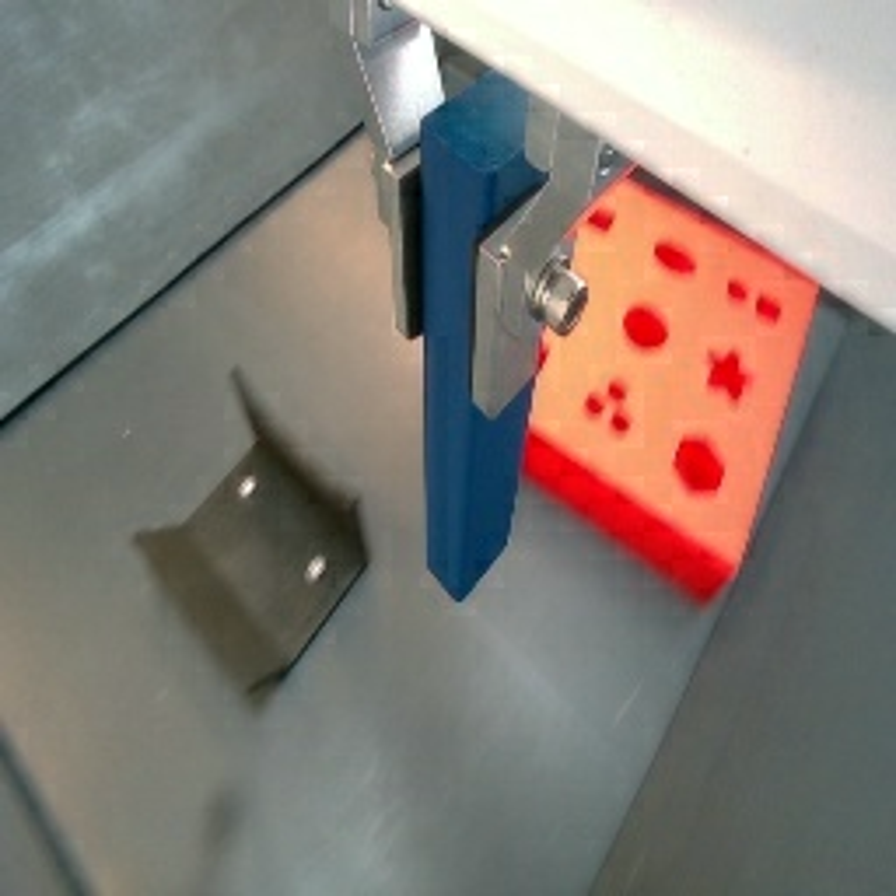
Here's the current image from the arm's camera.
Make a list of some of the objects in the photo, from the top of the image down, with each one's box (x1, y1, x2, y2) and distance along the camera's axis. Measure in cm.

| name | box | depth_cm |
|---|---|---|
| red block with holes | [525, 182, 819, 602] | 39.0 |
| black metal bracket | [136, 371, 368, 693] | 39.3 |

